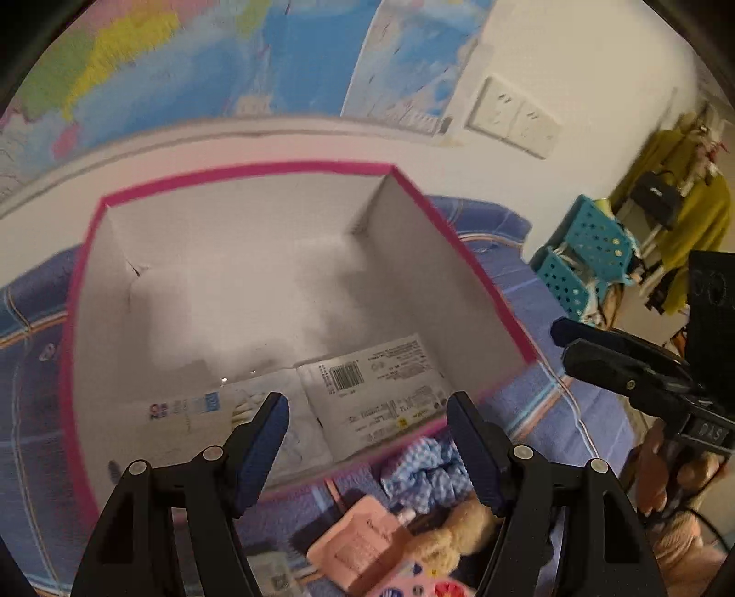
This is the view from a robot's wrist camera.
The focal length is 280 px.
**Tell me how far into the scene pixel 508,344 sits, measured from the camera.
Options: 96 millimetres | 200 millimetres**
200 millimetres

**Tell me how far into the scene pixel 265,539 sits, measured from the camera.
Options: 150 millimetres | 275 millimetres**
150 millimetres

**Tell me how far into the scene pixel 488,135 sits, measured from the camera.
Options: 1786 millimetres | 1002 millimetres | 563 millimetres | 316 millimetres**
316 millimetres

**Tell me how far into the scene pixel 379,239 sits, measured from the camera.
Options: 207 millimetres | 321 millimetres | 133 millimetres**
321 millimetres

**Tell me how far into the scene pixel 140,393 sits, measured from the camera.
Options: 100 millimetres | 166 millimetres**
166 millimetres

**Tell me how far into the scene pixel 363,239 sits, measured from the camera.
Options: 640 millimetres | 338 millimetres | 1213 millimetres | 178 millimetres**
338 millimetres

